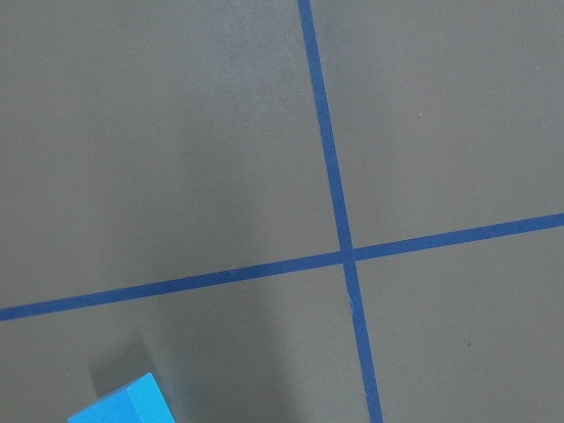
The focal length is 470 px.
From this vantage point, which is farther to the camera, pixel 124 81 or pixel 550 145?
pixel 124 81

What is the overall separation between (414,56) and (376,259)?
16.8 centimetres

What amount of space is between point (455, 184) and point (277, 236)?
0.15 meters

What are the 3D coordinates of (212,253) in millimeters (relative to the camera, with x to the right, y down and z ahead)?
(-57, 35, 386)

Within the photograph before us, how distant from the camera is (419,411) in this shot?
0.36 meters

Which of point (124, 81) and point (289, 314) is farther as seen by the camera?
point (124, 81)

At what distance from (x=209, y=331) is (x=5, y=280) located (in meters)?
0.18

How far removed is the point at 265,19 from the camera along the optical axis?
39.9cm

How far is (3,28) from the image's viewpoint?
0.42 metres

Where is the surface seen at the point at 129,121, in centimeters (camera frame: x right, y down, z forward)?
(-12.9, -7.6, 40.1)

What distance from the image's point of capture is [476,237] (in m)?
0.37

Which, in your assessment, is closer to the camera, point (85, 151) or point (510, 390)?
point (510, 390)

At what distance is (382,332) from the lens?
0.37m

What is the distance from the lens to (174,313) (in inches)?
15.13

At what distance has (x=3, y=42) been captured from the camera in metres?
0.42

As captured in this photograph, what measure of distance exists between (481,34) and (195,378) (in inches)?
14.31

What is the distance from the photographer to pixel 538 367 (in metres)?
0.36

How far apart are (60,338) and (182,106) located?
0.22 metres

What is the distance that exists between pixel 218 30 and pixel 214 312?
0.24m

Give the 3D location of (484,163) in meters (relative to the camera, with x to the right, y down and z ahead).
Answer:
(0.162, -0.038, 0.375)

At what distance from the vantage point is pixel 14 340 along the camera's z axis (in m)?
0.39
